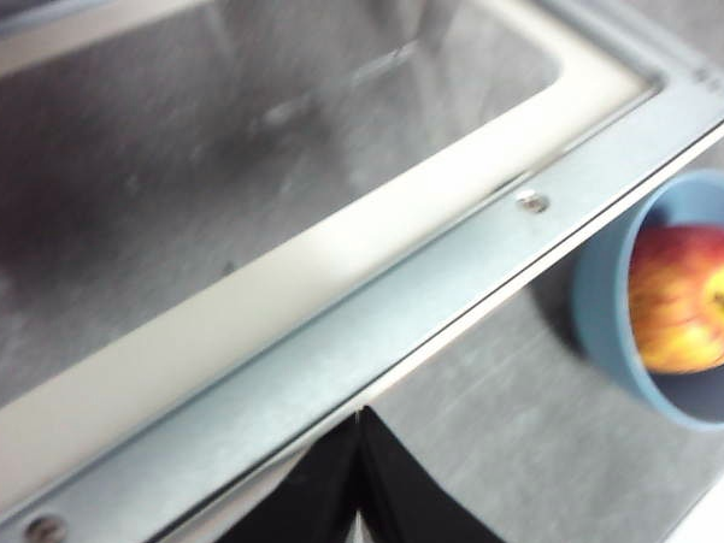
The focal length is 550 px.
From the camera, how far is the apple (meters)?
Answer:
0.246 m
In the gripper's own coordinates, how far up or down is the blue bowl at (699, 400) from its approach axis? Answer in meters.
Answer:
0.073 m down
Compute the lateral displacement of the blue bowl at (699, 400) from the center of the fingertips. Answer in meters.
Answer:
0.164 m to the right
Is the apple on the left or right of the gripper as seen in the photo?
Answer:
Right
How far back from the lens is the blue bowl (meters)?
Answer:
0.266 m
